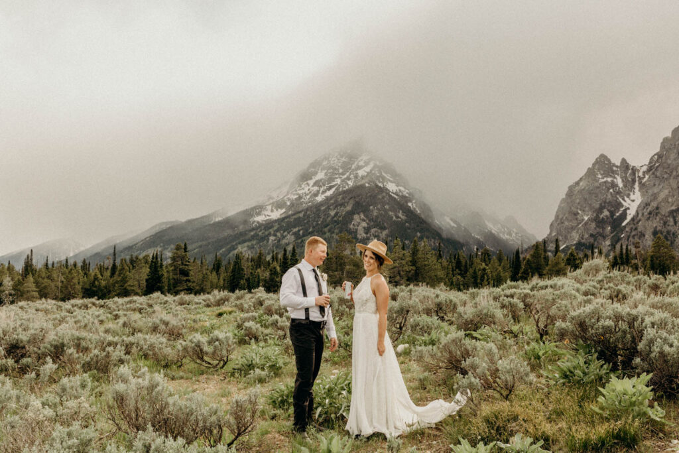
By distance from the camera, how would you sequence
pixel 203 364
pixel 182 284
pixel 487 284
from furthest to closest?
pixel 487 284 → pixel 182 284 → pixel 203 364

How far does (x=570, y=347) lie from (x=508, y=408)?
9.18ft

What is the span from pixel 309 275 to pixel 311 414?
6.93 feet

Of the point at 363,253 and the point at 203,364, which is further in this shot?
the point at 203,364

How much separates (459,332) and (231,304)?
16.2m

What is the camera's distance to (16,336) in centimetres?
729

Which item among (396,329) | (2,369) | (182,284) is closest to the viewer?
(2,369)

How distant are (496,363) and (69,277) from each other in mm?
81782

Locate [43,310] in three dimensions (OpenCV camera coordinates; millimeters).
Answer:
(-15732, 4475, 17766)

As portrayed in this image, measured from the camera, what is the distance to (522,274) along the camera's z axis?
6450 cm

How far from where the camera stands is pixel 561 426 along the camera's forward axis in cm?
385

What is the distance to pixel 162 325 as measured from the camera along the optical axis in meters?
10.9

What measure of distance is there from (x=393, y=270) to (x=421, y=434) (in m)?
60.4

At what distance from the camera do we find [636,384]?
155 inches

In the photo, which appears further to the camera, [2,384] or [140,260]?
[140,260]

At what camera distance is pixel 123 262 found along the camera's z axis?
7550 centimetres

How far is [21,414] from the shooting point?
3766 millimetres

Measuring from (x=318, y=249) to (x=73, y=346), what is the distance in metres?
6.55

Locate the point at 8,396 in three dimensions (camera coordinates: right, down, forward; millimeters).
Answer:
(-4373, 2250, 4414)

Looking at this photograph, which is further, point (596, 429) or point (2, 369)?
point (2, 369)

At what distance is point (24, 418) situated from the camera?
11.2ft

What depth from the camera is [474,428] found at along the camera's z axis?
4.01 m

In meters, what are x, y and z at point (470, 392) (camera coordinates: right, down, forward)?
(1.89, 2.39, 4.82)
